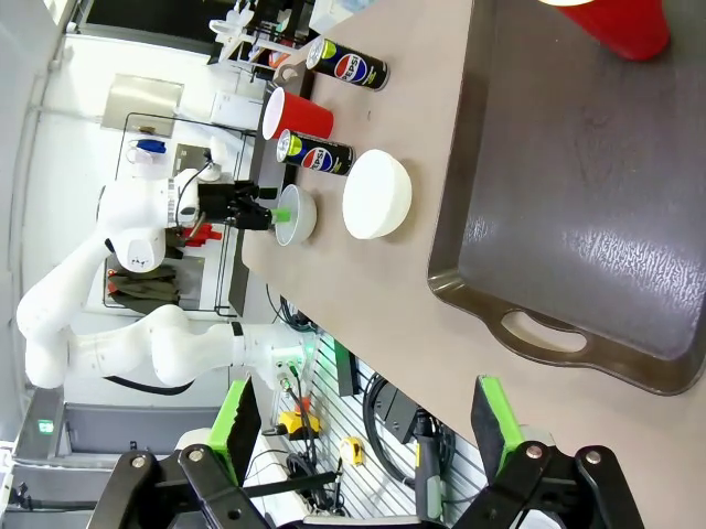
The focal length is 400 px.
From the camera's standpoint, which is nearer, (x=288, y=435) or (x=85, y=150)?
(x=288, y=435)

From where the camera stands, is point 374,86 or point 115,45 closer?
point 374,86

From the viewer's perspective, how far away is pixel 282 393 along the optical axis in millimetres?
1052

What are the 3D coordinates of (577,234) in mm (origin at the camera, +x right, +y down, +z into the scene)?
(178, -32, 292)

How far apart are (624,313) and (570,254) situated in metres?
0.069

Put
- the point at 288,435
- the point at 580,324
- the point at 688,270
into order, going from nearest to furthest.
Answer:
the point at 688,270 < the point at 580,324 < the point at 288,435

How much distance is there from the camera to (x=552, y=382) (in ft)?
1.000

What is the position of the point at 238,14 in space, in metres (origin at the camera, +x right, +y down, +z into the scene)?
(-0.883, -1.907, 2.431)

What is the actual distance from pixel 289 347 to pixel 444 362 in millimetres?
657

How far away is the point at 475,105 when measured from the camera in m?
0.384

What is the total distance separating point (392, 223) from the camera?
1.528 feet

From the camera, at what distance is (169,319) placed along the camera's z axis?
35.53 inches

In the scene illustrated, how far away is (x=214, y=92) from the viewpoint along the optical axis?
3.752 metres

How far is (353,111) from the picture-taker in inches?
25.04

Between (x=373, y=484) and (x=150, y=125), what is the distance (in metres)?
4.071

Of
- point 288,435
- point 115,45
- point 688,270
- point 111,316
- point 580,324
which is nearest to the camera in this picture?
point 688,270

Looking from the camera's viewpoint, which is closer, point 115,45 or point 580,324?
point 580,324

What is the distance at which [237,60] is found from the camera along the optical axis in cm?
306.4

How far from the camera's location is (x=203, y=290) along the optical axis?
13.955 ft

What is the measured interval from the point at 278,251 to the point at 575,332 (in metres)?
0.689

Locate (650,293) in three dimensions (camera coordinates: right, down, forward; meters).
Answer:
(0.210, 0.015, 0.235)

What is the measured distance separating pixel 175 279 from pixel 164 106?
187.0 cm

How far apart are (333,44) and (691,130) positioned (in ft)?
1.501
